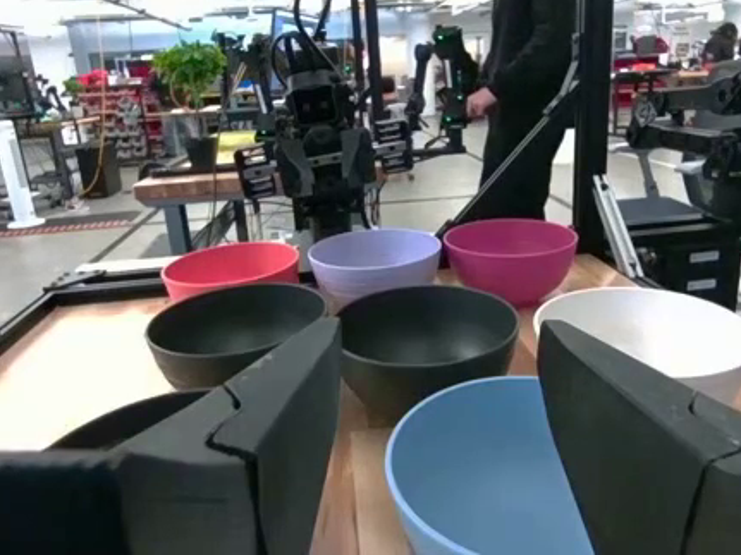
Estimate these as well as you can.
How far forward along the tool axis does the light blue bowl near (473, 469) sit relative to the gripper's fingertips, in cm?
17.0cm.

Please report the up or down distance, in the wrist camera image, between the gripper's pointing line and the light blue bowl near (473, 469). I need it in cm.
Down by 18.0cm.

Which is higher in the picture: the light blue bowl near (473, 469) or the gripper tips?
The gripper tips.

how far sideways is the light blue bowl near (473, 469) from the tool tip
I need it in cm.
Right by 3.4cm.

